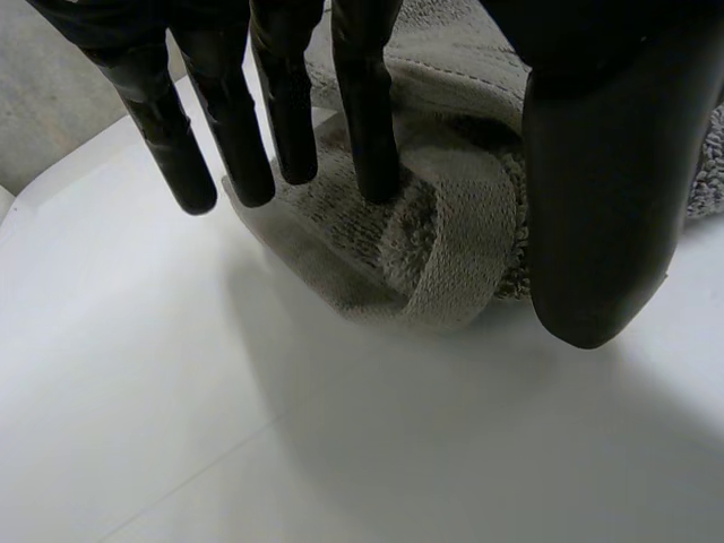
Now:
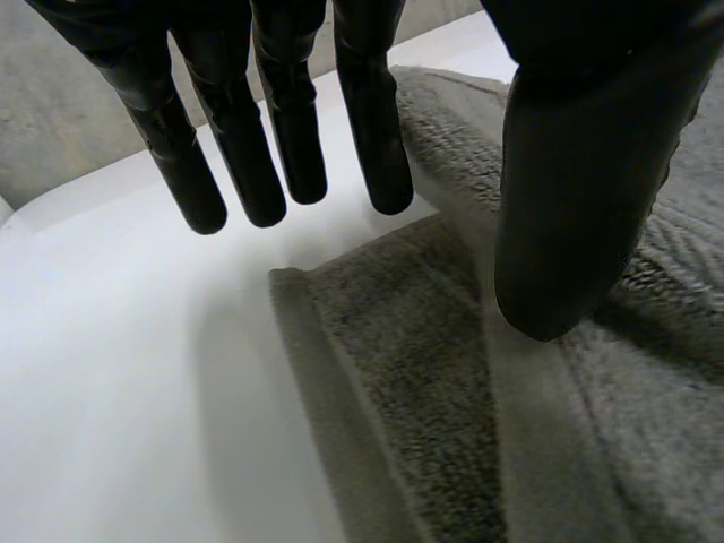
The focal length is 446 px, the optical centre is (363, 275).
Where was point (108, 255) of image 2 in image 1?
[105, 209]
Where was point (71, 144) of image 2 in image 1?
[51, 125]
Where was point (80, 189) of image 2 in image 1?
[69, 165]
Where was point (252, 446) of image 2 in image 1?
[232, 299]
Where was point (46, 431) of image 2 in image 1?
[86, 330]
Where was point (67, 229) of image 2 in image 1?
[66, 198]
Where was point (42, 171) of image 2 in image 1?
[31, 155]
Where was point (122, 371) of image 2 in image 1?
[133, 281]
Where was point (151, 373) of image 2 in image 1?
[155, 277]
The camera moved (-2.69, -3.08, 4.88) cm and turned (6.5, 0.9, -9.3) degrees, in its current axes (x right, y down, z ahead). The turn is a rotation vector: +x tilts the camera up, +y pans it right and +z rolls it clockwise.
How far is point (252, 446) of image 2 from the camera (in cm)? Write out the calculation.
Same point in image 1: (232, 299)
Lens distortion: small
With the camera's turn undone = (232, 299) rotated by (-6.5, -0.9, 9.3) degrees = (217, 328)
Shift in y = 328 - 446 = -118 px
Pixels from centre = 328 - 275 = 53 px
Depth = (focal length * move down - pixels from centre * move ahead) / shift = (446 * (-3.08) - 53 * 4.88) / (-118) = (-1373.68 - 258.64) / (-118) = -1632.32 / (-118) = 13.8 cm
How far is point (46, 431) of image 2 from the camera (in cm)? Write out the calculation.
Same point in image 1: (86, 330)
Lens distortion: small
With the camera's turn undone = (86, 330) rotated by (-6.5, -0.9, 9.3) degrees = (62, 335)
Shift in y = 335 - 431 = -96 px
Pixels from centre = 335 - 275 = 60 px
Depth = (focal length * move down - pixels from centre * move ahead) / shift = (446 * (-3.08) - 60 * 4.88) / (-96) = (-1373.68 - 292.8) / (-96) = -1666.48 / (-96) = 17.4 cm
